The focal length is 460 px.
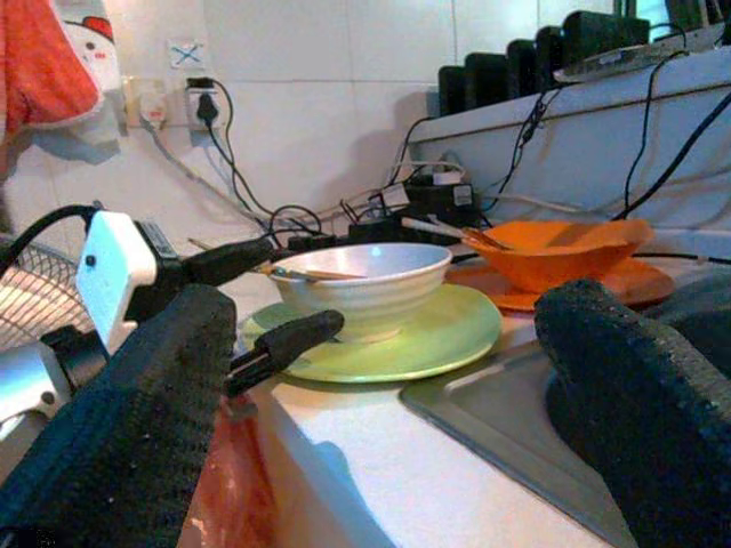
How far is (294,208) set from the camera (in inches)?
34.83

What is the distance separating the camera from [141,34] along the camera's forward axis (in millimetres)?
731

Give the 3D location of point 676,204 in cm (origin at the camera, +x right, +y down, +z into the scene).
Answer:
(37.5, -7.5, 55.9)

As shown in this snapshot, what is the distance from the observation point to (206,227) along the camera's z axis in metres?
0.819

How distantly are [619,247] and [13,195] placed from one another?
0.808 meters

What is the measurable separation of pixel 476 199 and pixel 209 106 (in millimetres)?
499

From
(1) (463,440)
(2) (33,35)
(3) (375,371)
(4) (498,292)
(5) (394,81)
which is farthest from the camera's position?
(5) (394,81)

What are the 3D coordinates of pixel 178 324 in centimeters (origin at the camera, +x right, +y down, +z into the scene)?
(-3.2, 1.0, 7.7)

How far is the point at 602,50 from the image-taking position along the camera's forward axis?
0.696 meters

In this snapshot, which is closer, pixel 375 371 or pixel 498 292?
pixel 375 371

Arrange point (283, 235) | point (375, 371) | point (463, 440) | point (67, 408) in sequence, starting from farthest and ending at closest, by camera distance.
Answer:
point (283, 235)
point (375, 371)
point (463, 440)
point (67, 408)

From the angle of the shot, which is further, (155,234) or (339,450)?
(339,450)

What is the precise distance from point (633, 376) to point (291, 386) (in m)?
0.281

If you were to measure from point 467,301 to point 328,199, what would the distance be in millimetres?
566

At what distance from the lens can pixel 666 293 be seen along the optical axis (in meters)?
0.400

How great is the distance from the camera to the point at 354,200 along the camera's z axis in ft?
3.141

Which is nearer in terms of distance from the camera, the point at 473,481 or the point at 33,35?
the point at 473,481

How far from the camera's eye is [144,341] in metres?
0.071

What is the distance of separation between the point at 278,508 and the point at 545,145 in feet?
2.007

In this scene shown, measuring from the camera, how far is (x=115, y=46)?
0.717 metres

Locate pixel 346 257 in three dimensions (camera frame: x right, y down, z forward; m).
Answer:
(-0.021, -0.009, 0.451)

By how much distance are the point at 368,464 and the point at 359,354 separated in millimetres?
119

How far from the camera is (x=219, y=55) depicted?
0.792m
